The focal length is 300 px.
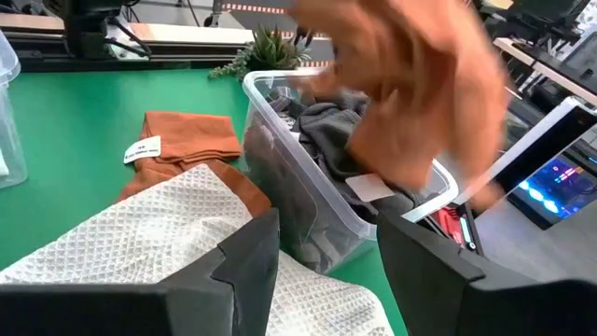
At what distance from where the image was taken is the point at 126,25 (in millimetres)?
575

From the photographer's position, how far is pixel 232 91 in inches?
23.50

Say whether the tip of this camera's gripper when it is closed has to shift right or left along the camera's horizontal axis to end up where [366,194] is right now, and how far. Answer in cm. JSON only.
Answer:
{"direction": "right", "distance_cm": 5.2}

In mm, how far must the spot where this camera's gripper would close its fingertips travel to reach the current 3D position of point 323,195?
180

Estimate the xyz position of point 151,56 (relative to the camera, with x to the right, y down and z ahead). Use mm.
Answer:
(-283, -207, 555)

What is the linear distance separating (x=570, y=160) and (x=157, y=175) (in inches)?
102.98

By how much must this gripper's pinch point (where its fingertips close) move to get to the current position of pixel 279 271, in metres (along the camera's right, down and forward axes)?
(-0.035, 0.085, 0.191)

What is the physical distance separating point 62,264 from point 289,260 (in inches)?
8.36

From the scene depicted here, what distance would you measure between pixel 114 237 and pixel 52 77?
335 mm

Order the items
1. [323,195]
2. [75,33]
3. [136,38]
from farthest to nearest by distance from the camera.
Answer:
[136,38]
[75,33]
[323,195]

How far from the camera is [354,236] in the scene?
28.7 centimetres

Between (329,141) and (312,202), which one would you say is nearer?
(312,202)

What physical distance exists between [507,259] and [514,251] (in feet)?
0.39

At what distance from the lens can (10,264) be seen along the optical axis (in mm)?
278

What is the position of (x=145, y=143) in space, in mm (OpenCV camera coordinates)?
(-211, -33, 399)

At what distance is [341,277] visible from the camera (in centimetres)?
39.3

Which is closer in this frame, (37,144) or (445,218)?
(37,144)

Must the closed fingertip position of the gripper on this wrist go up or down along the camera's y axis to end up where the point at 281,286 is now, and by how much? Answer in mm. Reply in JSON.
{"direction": "down", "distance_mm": 94}

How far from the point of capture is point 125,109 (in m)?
0.46

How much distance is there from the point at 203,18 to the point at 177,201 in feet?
8.95

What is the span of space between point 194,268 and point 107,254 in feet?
0.91

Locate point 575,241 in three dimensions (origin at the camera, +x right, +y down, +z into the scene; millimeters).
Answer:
(2057, 557, 2252)

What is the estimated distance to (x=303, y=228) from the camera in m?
0.35

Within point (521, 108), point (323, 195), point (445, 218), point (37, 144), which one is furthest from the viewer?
point (521, 108)

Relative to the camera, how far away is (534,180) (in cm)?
222.6

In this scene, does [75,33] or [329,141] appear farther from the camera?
[75,33]

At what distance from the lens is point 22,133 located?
0.37m
